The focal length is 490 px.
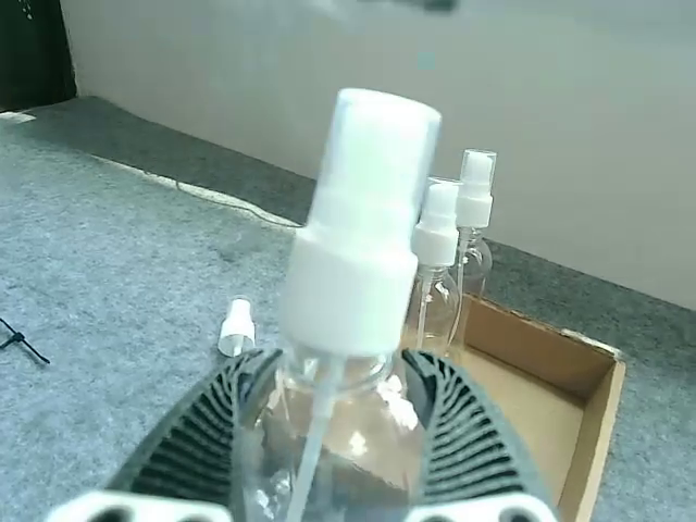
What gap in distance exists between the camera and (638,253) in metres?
0.422

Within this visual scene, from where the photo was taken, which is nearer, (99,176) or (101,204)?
(101,204)

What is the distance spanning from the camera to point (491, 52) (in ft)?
1.341

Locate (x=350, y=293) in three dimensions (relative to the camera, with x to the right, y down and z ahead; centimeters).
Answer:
(-0.2, 0.6, 9.1)

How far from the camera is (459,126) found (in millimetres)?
449

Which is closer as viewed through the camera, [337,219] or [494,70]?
[337,219]

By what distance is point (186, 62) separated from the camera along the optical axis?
22.50 inches

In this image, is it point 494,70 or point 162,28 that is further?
point 162,28

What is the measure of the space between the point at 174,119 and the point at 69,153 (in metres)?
0.134

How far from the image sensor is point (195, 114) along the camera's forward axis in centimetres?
60.2

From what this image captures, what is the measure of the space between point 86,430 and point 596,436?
0.270 metres

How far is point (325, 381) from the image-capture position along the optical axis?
0.098m

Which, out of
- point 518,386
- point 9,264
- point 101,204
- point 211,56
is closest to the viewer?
point 518,386

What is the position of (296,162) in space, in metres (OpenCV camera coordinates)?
(-0.073, -0.113, 0.558)

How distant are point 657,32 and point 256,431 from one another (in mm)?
394

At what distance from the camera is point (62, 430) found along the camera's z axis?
264 millimetres

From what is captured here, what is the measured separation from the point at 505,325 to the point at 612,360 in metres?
0.066

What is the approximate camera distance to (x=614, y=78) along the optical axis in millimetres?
374

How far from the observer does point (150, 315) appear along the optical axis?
1.129 ft

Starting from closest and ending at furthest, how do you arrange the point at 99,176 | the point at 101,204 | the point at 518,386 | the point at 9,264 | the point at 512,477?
the point at 512,477
the point at 518,386
the point at 9,264
the point at 101,204
the point at 99,176

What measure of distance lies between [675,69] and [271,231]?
0.343m

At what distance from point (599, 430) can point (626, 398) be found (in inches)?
3.69

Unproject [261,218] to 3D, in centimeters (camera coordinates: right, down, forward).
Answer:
(-9.5, -4.2, 47.1)
